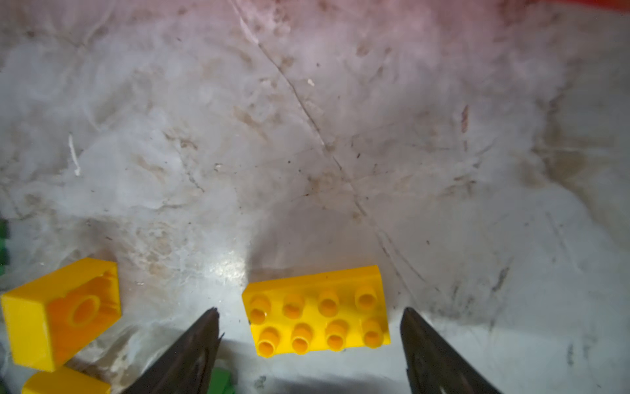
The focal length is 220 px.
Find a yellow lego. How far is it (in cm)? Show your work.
Position in the image: (325, 311)
Endpoints: (250, 324), (385, 305)
Size in the image = sqrt((385 - 250)**2 + (324 - 305)**2) = 136 px
True size ~ 5.9 cm
Depth = focal length * true size / size in the image = 220 * 5.9 / 136 = 9.5 cm
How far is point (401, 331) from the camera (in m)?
0.10
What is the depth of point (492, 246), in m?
0.10
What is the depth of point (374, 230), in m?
0.10
